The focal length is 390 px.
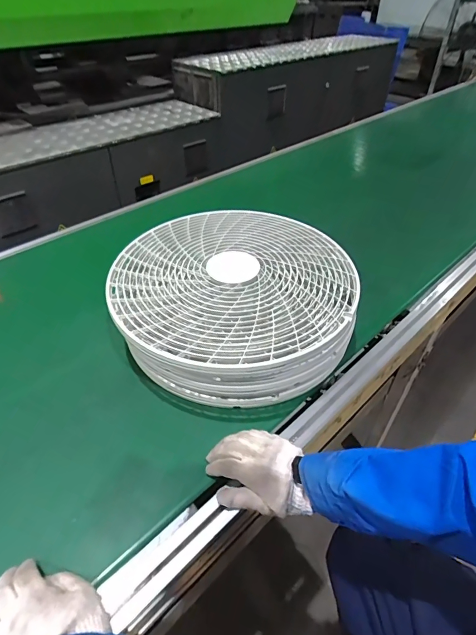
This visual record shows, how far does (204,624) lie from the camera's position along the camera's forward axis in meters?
1.044

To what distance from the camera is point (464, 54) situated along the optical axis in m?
2.056

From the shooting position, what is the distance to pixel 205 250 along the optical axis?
0.780 m

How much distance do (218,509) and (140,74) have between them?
8.485 feet

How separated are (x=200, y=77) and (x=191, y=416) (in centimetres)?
193.6

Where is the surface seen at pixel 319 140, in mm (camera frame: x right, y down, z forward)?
(344, -743, 1635)

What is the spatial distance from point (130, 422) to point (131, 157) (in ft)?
4.910

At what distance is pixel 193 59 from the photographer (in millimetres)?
2026

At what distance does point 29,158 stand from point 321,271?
1.359 meters

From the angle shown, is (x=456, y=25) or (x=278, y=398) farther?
(x=456, y=25)

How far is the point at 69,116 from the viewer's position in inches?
74.60

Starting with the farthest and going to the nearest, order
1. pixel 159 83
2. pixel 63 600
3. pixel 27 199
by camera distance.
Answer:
1. pixel 159 83
2. pixel 27 199
3. pixel 63 600

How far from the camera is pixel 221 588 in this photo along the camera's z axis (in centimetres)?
111.1

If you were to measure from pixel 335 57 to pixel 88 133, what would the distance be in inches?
53.12

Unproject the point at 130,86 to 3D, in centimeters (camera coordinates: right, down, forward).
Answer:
(-62.4, -133.4, 224.9)

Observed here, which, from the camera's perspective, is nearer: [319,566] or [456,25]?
[319,566]

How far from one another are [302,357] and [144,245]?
418 mm

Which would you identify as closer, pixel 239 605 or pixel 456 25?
pixel 239 605

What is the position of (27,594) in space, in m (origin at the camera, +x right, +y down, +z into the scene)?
(-0.224, 0.295, 0.414)

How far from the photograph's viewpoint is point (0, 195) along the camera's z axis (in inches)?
58.92

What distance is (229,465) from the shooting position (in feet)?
1.797

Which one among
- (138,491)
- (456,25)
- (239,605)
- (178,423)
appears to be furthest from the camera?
(456,25)

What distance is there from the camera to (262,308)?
25.67 inches
